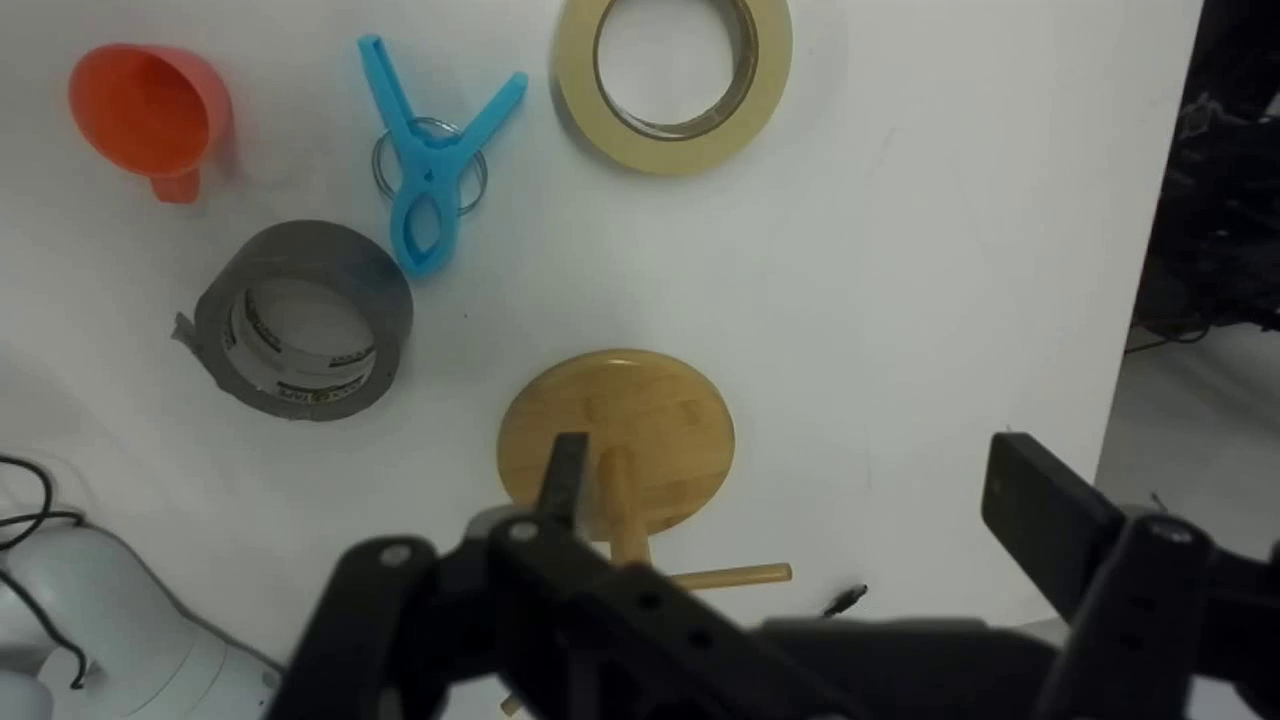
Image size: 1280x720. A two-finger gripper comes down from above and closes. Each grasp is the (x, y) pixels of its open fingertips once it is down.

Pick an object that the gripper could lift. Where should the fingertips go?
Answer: [[198, 263], [269, 296]]

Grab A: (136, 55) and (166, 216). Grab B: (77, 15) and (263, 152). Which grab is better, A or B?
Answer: B

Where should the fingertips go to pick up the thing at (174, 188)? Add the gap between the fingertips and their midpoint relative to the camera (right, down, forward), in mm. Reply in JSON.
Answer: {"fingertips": [[89, 23], [230, 184]], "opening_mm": 86, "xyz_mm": [-231, -123, 356]}

